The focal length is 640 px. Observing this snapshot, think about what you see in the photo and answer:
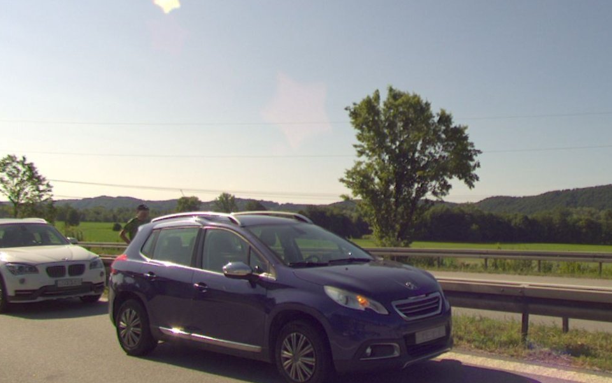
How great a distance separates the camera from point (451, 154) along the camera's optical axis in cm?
2912

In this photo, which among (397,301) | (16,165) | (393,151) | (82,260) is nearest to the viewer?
(397,301)

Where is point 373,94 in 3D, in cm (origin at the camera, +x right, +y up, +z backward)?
(334, 459, -3100)

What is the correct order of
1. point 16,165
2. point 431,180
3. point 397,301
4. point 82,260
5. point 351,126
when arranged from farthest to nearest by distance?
point 16,165, point 351,126, point 431,180, point 82,260, point 397,301

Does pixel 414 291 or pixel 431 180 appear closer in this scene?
pixel 414 291

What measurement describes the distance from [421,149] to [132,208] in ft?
73.6

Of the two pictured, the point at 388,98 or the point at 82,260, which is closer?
the point at 82,260

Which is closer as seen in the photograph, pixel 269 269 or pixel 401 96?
pixel 269 269

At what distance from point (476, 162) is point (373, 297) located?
86.5 feet

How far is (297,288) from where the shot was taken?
5.48 meters

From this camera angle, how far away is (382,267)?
19.3ft

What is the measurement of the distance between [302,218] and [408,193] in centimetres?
2373

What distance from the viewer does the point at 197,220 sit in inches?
269

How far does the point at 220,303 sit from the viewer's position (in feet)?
19.9

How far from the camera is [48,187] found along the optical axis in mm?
67313

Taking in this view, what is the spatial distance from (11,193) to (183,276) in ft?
224

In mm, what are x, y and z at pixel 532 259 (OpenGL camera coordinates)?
(7477, -2179, -20486)

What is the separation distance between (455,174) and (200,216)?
78.7 ft

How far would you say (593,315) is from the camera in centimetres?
622

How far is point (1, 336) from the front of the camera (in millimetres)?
8508

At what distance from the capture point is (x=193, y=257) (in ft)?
23.9

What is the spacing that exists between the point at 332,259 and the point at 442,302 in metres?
1.08

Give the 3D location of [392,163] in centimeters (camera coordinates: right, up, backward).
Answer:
(422, 132, -3047)
